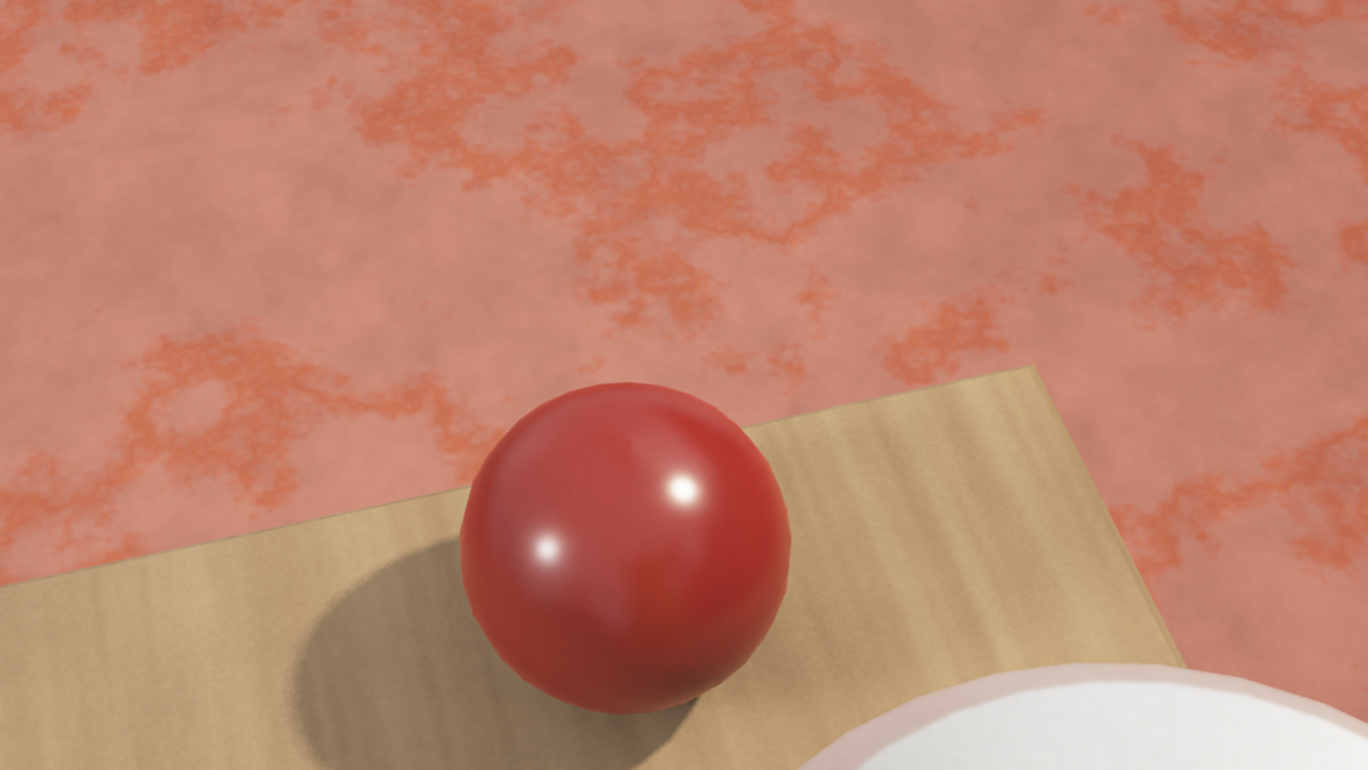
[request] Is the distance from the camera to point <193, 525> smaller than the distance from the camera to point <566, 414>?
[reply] Nope
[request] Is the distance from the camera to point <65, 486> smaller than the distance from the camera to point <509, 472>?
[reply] Nope
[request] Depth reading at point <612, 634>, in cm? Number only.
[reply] 24.9
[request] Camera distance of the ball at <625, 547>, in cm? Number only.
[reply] 24.7
